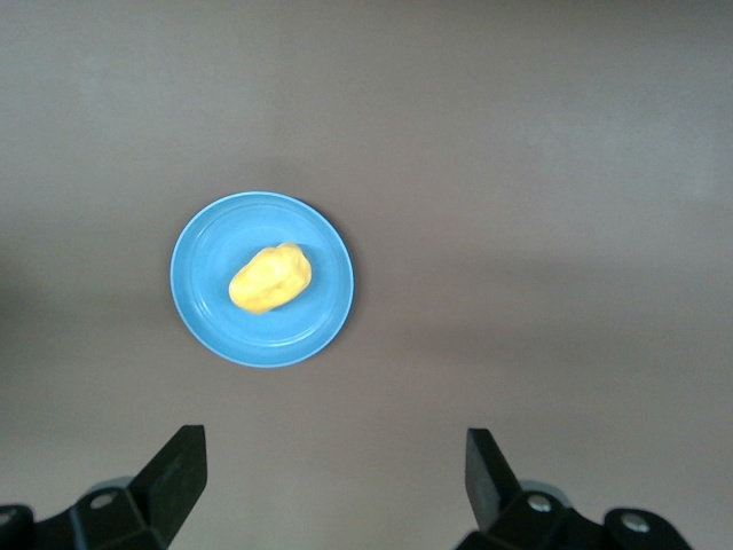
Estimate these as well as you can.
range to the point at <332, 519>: 59 cm
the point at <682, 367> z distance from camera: 54 cm
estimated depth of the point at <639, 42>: 46 cm
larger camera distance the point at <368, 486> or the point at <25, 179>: The point at <368, 486>
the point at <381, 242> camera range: 50 cm
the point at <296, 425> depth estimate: 56 cm
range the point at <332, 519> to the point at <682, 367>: 49 cm
